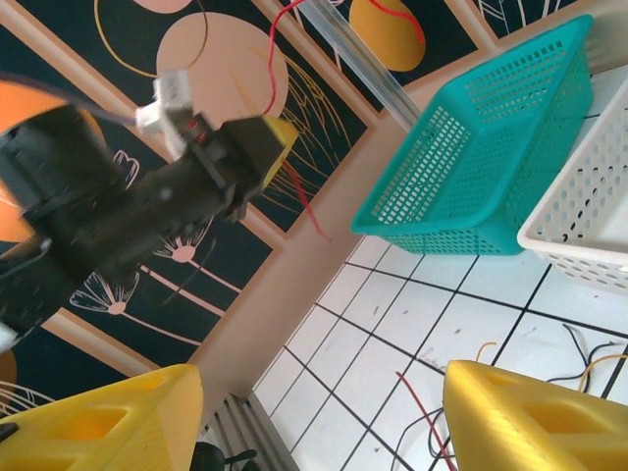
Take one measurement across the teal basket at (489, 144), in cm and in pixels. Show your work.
Real span ≈ 34.1 cm
Edge pixels: (428, 253), (535, 38)
Span in the image = √((535 - 428)² + (253 - 38)²) = 240 px
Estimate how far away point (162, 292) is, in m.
0.718
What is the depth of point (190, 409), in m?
0.086
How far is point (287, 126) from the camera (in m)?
0.351
